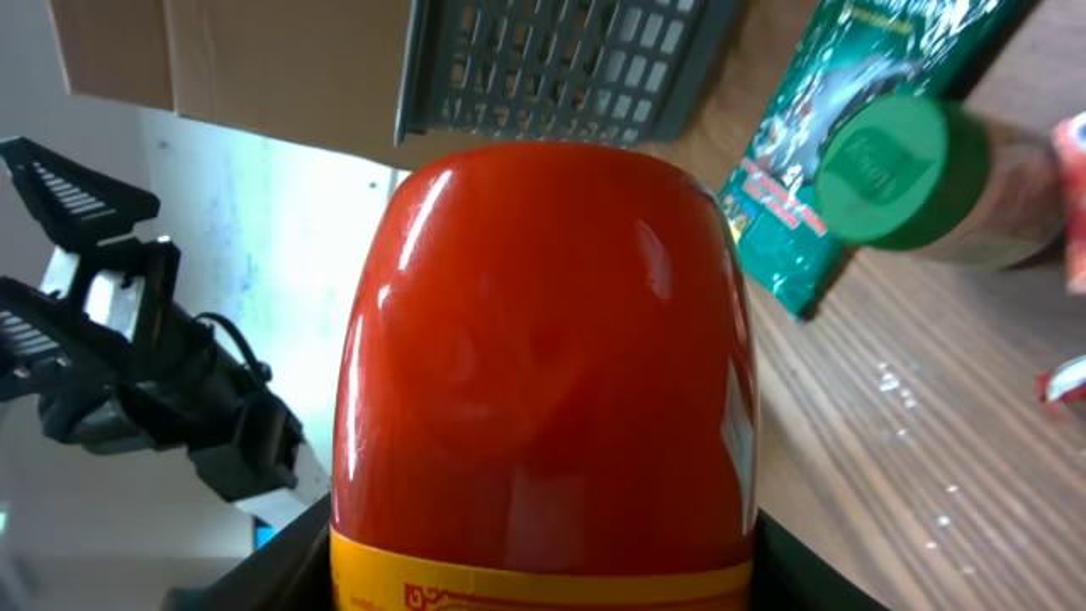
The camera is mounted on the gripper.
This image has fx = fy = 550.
Prompt: Depth of the green-lidded jar from the viewer, in cm? Return JSON.
Response: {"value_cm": 20.9}

Prompt: Teleop here, how wide is the green-lidded jar so I can set the jaws, in cm? Return JSON.
Response: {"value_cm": 6.1}

